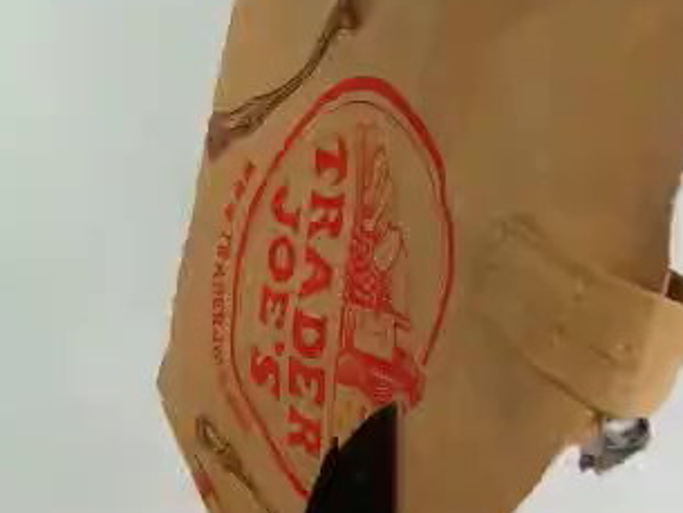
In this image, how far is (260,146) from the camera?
0.25m

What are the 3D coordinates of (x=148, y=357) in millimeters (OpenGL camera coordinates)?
(-251, -134, -715)

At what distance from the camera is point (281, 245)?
23.2 cm

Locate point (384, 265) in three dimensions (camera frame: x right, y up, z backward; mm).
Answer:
(13, -3, -169)

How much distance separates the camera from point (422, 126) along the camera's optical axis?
0.16m

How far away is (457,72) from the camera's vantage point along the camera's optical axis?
0.482ft

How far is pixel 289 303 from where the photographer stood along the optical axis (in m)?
0.22

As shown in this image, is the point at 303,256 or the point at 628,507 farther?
the point at 628,507

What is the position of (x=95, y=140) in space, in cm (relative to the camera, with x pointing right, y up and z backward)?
(-29.0, 13.2, -70.4)

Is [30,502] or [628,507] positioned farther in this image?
[628,507]

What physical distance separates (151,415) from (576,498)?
0.81 metres

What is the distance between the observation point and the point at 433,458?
132mm

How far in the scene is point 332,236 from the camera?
7.80 inches

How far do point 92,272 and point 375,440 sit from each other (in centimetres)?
63.2

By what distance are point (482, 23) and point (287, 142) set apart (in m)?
0.11

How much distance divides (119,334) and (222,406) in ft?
1.60

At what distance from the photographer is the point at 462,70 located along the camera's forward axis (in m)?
0.15

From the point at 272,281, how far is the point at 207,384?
0.290 ft

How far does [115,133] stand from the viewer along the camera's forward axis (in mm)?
712

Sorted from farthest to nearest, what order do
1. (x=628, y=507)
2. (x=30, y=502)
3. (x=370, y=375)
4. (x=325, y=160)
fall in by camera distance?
(x=628, y=507) → (x=30, y=502) → (x=325, y=160) → (x=370, y=375)

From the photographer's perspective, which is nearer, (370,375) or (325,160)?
(370,375)

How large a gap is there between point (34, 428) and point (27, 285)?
174 millimetres

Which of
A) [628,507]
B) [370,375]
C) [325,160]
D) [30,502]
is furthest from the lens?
[628,507]
